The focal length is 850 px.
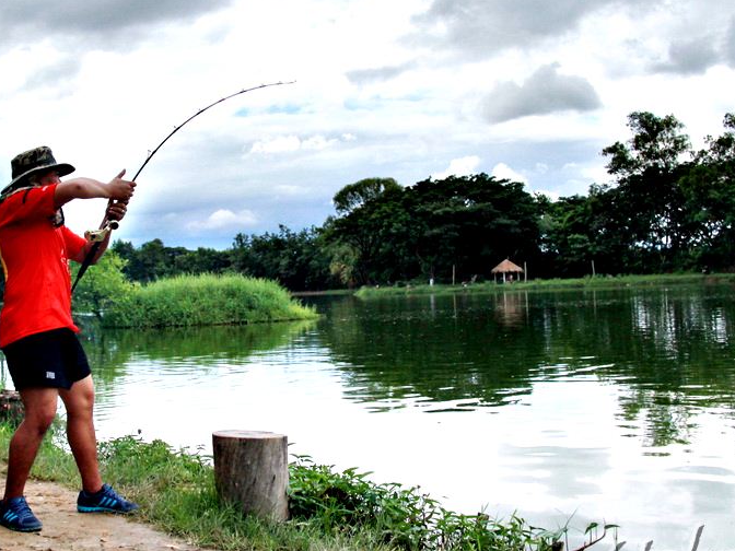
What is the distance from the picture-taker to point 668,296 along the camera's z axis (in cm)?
3420

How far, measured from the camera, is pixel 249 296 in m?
31.2

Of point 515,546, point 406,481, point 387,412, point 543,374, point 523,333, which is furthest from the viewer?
point 523,333

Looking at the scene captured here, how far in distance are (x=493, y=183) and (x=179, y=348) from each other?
1834 inches

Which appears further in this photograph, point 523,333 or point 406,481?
point 523,333

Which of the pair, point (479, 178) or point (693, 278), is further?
point (479, 178)

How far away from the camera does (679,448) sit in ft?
23.9

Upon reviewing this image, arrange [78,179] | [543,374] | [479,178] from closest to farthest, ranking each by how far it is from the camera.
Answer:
[78,179]
[543,374]
[479,178]

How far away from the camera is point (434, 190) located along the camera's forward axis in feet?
212

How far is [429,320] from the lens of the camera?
26581mm

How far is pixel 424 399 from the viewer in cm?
1069

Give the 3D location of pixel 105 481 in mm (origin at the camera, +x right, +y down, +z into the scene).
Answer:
(-1653, 1301, 5340)

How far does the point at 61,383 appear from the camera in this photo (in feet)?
13.3

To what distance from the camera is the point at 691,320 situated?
20.9m

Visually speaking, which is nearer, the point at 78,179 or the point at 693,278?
the point at 78,179

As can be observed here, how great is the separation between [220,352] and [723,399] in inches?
463

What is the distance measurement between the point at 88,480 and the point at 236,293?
1060 inches

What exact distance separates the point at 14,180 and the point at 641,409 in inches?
286

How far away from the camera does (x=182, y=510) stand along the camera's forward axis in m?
4.46

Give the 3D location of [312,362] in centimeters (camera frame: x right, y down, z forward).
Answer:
(-104, 163, 1596)

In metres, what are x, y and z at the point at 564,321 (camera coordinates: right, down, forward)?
(5.38, 1.27, 23.24)

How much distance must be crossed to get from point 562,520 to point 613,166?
55.6 m

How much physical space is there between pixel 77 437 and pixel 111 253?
85.3 feet
